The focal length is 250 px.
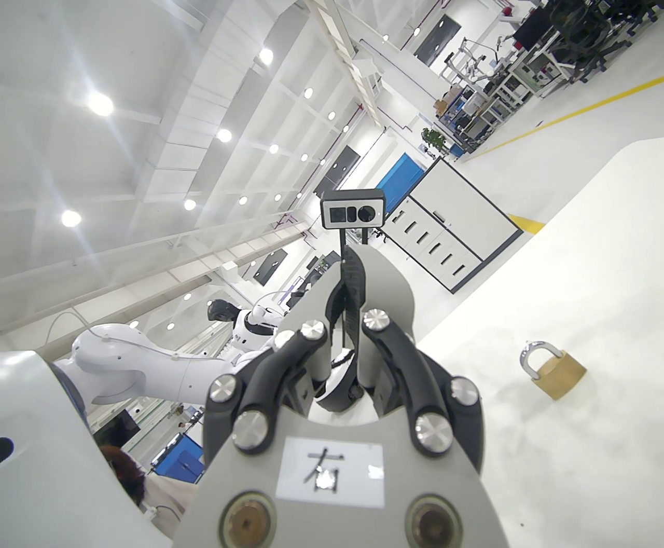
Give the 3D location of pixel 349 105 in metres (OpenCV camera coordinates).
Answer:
(0.345, -3.860, 6.106)

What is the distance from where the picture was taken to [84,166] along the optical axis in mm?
2748

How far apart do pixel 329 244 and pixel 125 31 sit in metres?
4.59

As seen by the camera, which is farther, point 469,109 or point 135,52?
point 469,109

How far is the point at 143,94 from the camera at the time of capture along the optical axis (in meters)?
2.79

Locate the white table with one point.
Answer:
[596,259]

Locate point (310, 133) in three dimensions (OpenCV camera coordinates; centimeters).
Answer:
(-59.2, -294.2, 568.4)

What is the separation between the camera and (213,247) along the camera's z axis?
550.6 centimetres

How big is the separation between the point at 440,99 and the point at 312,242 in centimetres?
402.2

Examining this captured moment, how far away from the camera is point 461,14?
17.270 ft

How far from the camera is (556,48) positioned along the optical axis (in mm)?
2903

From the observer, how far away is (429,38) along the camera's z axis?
18.445 ft

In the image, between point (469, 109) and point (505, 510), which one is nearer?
point (505, 510)

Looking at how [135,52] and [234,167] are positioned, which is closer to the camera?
[135,52]

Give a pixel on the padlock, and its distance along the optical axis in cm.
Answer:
[552,371], 22.9 cm

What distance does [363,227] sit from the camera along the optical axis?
0.26m

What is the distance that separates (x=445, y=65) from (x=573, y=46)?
347.0 centimetres

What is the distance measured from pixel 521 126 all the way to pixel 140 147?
19.117 feet

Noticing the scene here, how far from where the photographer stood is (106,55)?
2.24m
